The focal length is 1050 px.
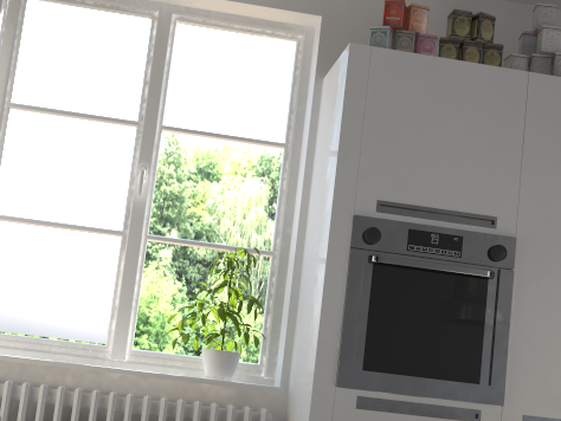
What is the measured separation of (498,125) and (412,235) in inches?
21.2

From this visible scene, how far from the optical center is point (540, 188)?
3864 mm

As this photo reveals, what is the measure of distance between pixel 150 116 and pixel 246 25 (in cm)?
58

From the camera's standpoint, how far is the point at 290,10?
14.3ft

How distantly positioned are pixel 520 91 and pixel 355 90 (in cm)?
63

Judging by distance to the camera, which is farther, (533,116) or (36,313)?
(36,313)

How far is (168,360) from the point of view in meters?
4.23

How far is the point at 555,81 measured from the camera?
3936 millimetres

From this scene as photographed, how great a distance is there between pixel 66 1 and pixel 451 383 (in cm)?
222

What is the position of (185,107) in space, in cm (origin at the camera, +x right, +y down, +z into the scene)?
(-120, -131, 1326)

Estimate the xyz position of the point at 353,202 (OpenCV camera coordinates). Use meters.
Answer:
(0.26, -0.03, 3.74)

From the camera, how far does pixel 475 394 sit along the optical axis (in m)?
3.70

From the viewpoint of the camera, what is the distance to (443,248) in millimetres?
3759

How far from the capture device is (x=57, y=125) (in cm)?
432

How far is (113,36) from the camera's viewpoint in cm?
442

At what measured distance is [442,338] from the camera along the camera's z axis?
3721 mm

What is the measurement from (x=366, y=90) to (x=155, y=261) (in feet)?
30.5

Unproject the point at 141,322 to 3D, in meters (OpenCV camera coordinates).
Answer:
(-1.69, 1.36, 12.72)

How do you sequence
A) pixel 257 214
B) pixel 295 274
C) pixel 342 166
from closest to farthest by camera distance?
pixel 342 166
pixel 295 274
pixel 257 214

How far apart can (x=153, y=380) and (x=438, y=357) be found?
1112mm

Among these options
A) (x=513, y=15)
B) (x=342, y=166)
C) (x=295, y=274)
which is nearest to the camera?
(x=342, y=166)

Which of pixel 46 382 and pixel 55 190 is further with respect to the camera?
pixel 55 190
